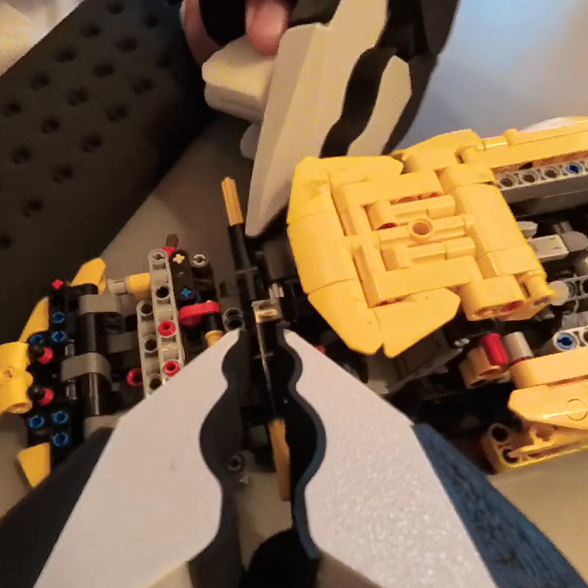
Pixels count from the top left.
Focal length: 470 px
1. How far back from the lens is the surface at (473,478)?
3.2 inches.
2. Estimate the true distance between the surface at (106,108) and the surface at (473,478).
9.3 inches.
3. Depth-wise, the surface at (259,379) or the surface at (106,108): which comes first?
The surface at (259,379).
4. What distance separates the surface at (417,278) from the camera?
5.2 inches.
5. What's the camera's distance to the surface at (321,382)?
4.2 inches.
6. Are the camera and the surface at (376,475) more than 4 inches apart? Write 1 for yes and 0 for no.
0
